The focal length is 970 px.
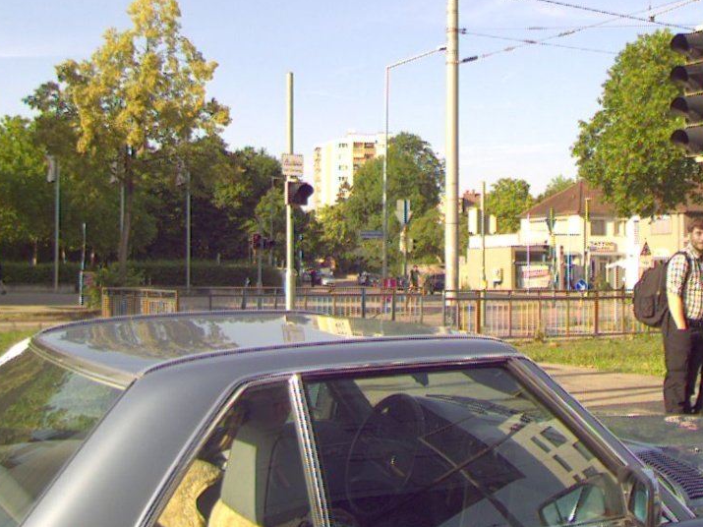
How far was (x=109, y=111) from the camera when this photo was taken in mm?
29786

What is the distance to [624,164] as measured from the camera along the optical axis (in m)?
53.8

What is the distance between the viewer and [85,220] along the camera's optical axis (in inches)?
2735

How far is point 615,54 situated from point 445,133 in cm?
4529

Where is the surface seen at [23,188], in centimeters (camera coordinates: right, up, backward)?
(-2053, 449, -6021)

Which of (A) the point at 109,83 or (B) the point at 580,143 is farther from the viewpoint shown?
(B) the point at 580,143

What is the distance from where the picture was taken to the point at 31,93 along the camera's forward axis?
3022 centimetres

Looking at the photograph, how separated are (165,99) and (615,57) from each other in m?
32.2

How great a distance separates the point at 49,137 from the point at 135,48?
5.73 m

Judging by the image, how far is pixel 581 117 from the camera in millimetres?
57895

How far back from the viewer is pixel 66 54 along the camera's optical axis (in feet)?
97.5

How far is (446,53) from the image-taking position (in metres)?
21.7

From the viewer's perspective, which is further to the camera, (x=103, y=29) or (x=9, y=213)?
(x=9, y=213)

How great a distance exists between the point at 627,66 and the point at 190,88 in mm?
32392

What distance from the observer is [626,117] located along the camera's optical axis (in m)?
53.2

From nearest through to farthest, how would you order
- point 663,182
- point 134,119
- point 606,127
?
point 134,119
point 606,127
point 663,182

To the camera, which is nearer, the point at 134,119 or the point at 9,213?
the point at 134,119

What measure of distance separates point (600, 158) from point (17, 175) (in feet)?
115

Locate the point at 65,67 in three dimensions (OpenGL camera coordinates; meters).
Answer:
(-8.92, 5.86, -29.97)

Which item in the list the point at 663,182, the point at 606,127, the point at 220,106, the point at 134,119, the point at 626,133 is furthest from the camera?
the point at 663,182

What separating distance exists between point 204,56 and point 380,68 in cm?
879

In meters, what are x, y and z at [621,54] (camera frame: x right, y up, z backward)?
(15.12, 11.26, -54.16)

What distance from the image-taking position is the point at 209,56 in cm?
3149
